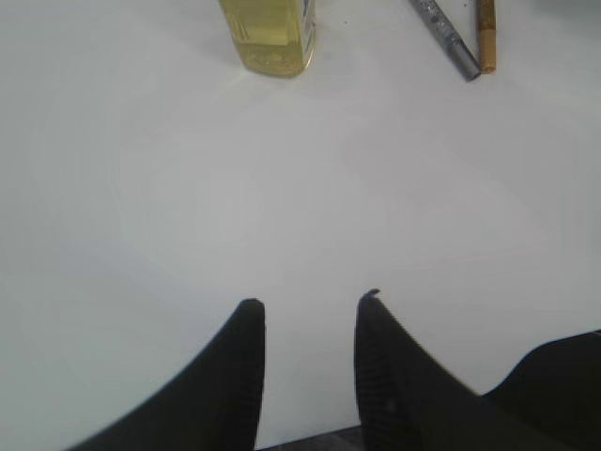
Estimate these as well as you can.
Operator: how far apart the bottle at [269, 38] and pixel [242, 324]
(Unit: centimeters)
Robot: 28.3 cm
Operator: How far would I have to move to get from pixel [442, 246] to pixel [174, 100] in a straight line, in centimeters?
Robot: 25.0 cm
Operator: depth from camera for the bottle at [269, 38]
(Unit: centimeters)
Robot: 34.0 cm
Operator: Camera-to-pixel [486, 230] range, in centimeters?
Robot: 35.2 cm
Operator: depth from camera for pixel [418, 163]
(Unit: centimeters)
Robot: 36.7 cm
